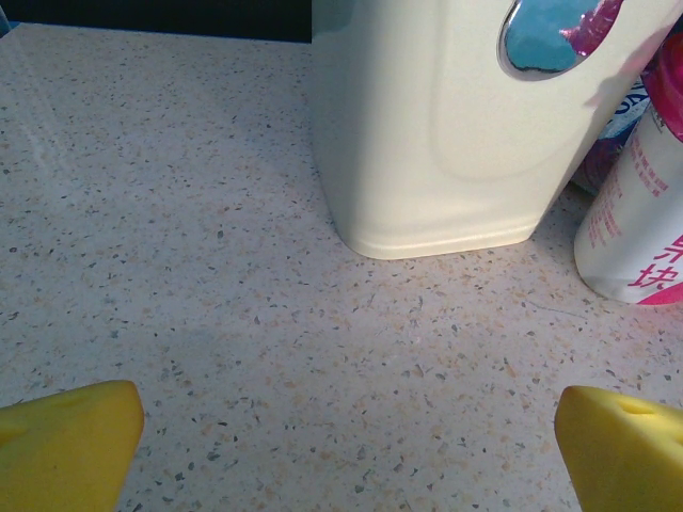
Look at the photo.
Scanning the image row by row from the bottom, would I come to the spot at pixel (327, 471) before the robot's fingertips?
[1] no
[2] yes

2

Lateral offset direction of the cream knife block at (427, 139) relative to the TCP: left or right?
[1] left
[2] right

2

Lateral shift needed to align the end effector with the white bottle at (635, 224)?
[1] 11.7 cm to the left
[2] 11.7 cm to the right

2

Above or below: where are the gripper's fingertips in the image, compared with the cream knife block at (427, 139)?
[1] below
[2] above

1

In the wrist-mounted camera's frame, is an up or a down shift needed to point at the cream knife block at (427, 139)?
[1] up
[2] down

1

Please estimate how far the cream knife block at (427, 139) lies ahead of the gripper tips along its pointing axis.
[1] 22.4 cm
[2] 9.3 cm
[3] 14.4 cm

2

